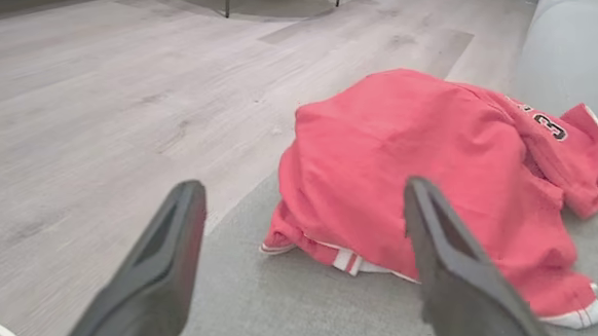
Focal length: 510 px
What's the range from the camera to the point at (x=65, y=209) (centimeters)? Tell me briefly. About 94.1 cm from the camera.
Estimate how far from the lens the point at (x=550, y=298) is. In centimeters, please. Tell me briefly. I'd say 30.5 cm.
what is distance of the point at (x=247, y=166) to the camera
In centimeters, please. Tell me briefly. Looks like 114.3 cm.
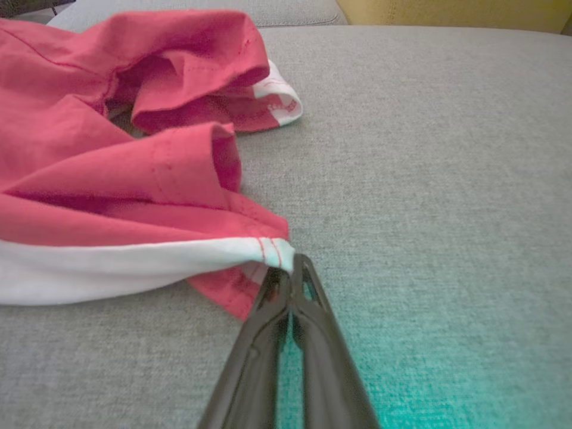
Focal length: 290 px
What's the range from the camera to the point at (x=150, y=74) (centimeters)? Tell me briefly. About 14.3 cm from the camera.
Estimate how far from the lens the point at (x=54, y=342) is. In centimeters, please. Tell me briefly. I'd say 9.5 cm.
what is distance of the point at (x=396, y=366) to the camera
In centimeters, please. Tell me briefly. Looks like 8.9 cm.
